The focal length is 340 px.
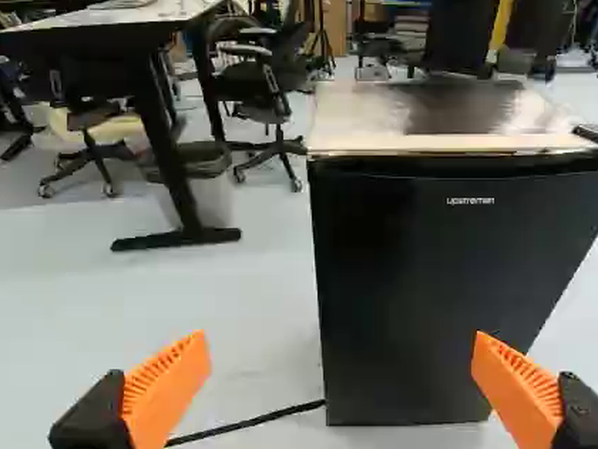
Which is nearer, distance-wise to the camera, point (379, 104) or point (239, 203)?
point (379, 104)

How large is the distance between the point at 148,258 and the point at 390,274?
3.964 feet

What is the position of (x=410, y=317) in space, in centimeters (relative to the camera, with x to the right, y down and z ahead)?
(21.3, 17.7, 61.3)

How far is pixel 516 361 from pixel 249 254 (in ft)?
4.533

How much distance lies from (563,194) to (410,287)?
0.882 feet

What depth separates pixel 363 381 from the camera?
741 mm

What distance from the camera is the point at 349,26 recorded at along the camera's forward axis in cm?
484.3

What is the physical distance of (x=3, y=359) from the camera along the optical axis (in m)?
1.088

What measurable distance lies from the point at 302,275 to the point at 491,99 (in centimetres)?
90.0

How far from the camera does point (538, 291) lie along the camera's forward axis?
0.560m

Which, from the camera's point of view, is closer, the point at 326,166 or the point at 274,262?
the point at 326,166

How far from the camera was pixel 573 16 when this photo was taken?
11.609 feet

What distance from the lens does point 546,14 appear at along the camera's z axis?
3478 mm

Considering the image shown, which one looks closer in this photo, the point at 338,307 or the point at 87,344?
the point at 338,307

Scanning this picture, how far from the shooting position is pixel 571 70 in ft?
14.064

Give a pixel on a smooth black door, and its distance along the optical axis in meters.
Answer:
(443,228), 0.500 meters

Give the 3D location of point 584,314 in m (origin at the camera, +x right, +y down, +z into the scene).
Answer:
(1.027, 0.318, 1.071)

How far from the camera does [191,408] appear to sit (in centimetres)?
90.4
